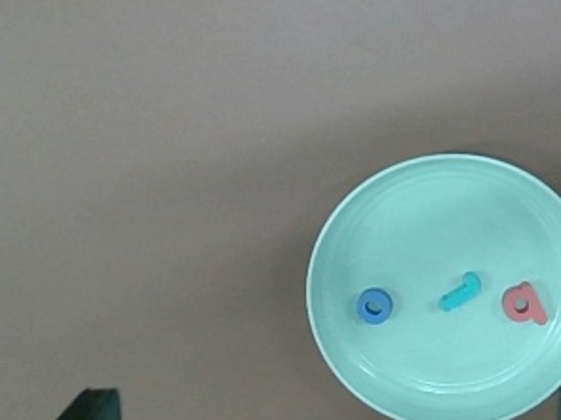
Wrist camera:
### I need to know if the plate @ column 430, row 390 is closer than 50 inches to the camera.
yes

